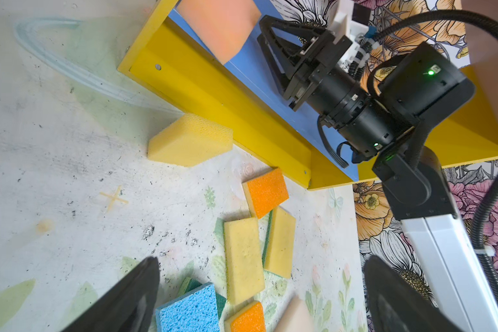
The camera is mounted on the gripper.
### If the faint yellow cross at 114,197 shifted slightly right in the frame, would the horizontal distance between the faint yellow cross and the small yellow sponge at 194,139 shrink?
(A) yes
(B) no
(A) yes

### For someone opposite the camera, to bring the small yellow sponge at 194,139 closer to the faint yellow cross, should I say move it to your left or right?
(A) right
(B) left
(A) right

